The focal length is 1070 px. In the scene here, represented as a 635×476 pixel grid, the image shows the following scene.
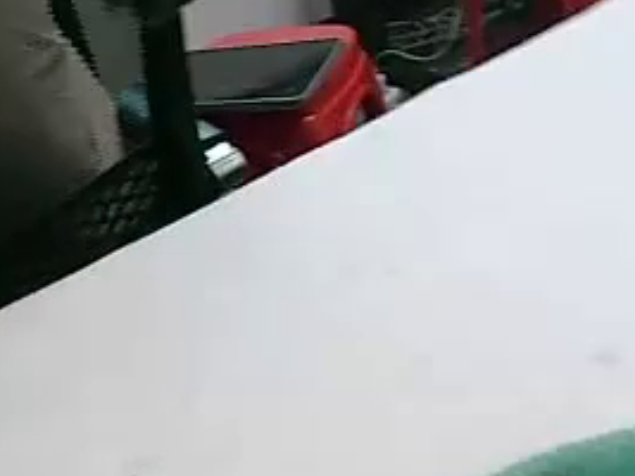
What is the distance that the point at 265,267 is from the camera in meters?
0.487

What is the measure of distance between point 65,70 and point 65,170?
0.076 m

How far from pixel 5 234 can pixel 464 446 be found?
51.5 centimetres

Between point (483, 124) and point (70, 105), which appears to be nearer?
point (483, 124)

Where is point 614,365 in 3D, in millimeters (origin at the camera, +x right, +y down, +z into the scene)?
(106, 46, 397)

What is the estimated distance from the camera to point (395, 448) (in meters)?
0.380

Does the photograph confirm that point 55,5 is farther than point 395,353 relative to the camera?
Yes

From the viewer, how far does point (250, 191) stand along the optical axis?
545mm

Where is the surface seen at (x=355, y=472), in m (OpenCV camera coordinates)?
(0.013, 0.082, 0.374)

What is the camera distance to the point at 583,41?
0.602 m

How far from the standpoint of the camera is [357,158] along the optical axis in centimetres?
55.1

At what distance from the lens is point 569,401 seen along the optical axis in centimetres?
38.4

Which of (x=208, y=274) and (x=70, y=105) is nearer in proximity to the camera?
(x=208, y=274)

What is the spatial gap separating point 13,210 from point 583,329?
0.502 metres

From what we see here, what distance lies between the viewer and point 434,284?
0.453 meters

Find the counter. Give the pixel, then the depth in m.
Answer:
[395, 274], 0.465 m

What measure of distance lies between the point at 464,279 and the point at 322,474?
11.7 cm

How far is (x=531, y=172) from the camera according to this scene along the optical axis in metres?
0.508
